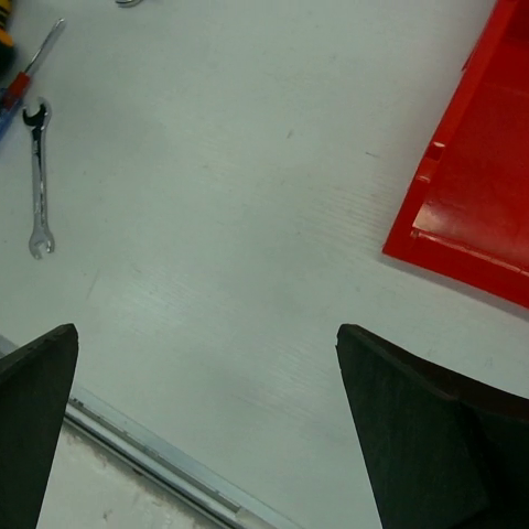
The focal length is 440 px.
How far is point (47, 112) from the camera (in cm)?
39.9
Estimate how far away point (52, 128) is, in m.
0.40
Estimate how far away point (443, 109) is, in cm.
29.8
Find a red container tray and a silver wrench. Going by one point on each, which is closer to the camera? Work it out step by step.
Red container tray: pixel (476, 223), depth ≈ 28.6 cm
Silver wrench: pixel (43, 239), depth ≈ 39.4 cm
Compare the depths: 28.6 < 39.4
Closer: red container tray
